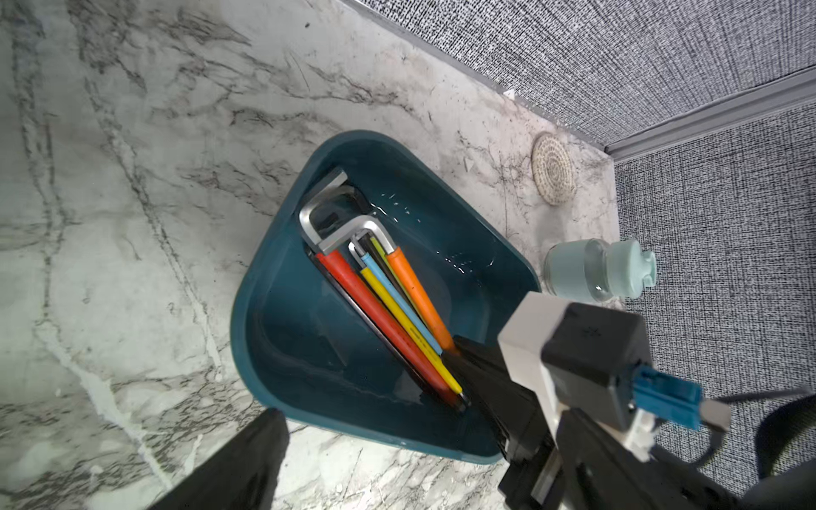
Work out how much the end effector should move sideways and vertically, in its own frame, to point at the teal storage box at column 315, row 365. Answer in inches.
left 2.9 / down 2.7
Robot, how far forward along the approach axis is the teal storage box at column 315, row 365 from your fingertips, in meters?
0.089
